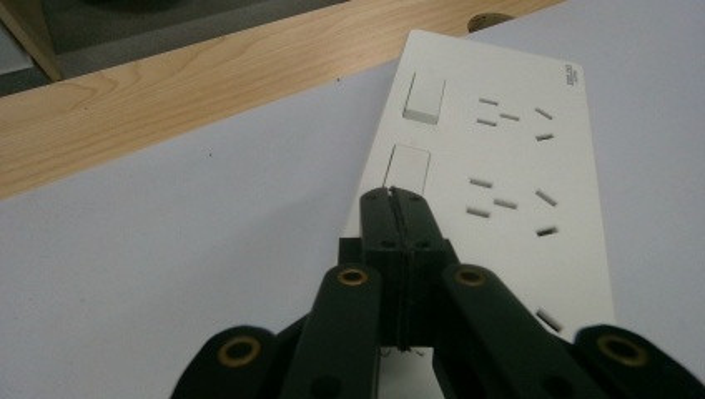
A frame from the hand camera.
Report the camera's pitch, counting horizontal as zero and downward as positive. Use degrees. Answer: 57 degrees
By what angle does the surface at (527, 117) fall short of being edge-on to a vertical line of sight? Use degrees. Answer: 88 degrees
